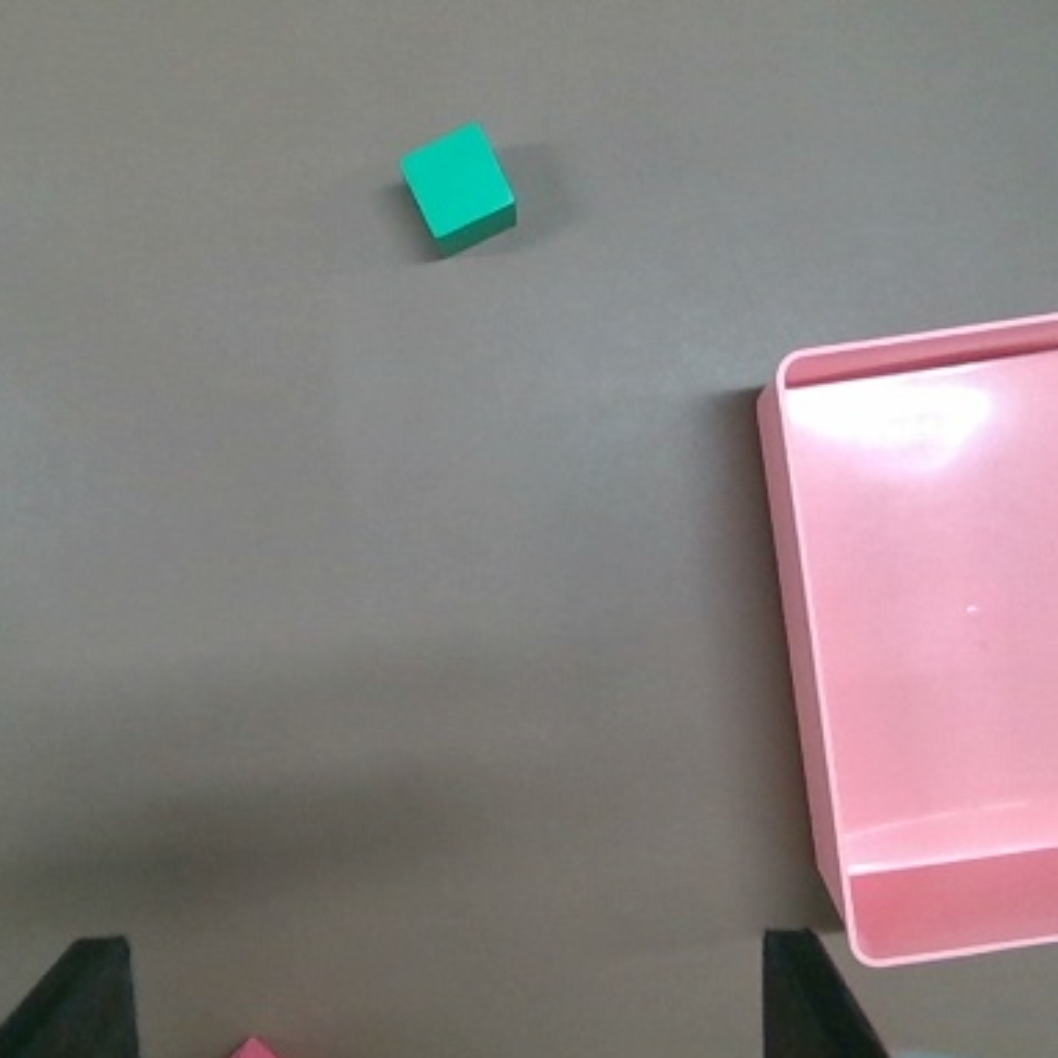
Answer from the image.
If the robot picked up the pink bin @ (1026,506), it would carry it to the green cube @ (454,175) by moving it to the left in the frame.
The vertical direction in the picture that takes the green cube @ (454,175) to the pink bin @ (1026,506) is down.
